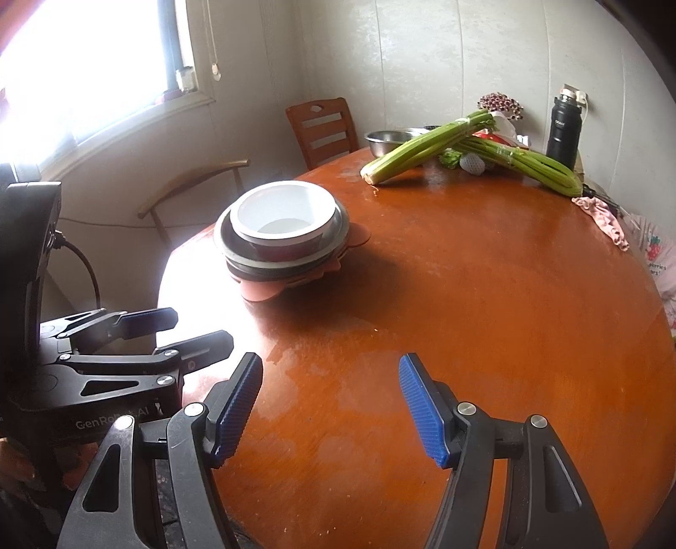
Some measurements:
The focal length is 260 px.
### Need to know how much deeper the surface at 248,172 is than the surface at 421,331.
90.9 cm

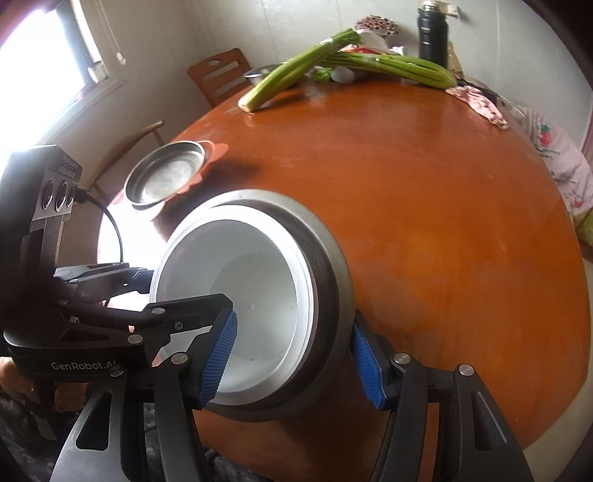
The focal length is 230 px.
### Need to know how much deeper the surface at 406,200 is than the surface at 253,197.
8.2 cm

